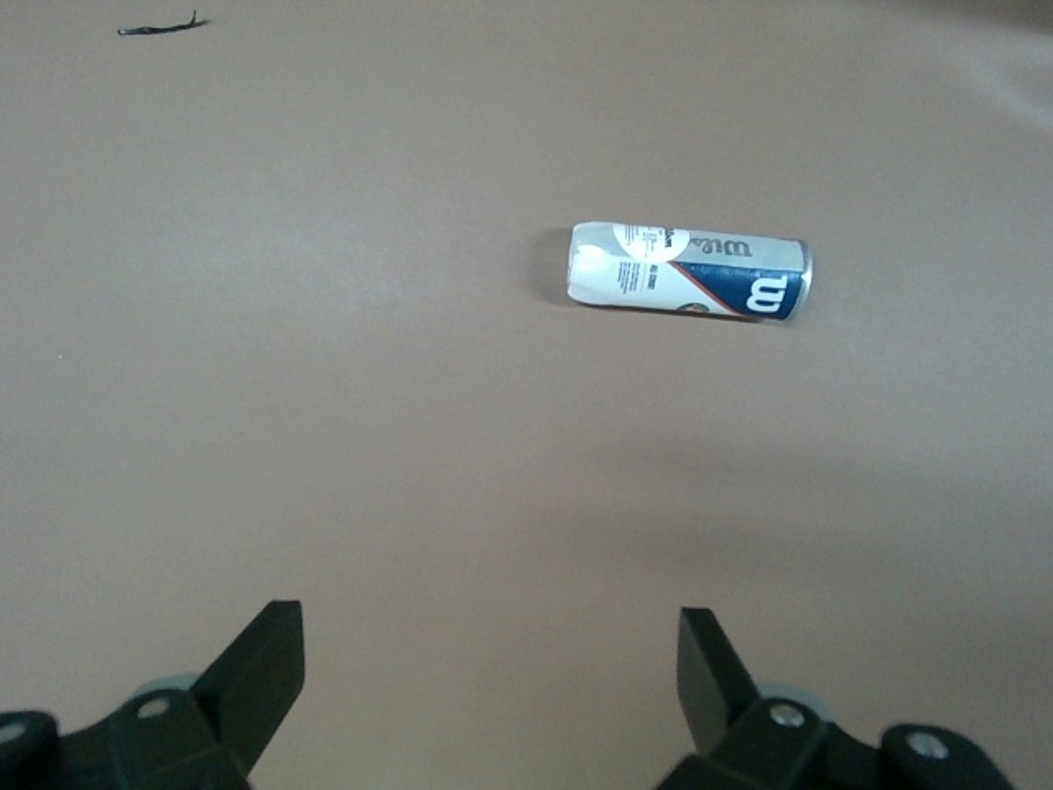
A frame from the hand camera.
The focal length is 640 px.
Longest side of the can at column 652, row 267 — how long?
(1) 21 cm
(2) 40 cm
(1)
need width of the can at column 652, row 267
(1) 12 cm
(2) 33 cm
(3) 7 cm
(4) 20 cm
(3)
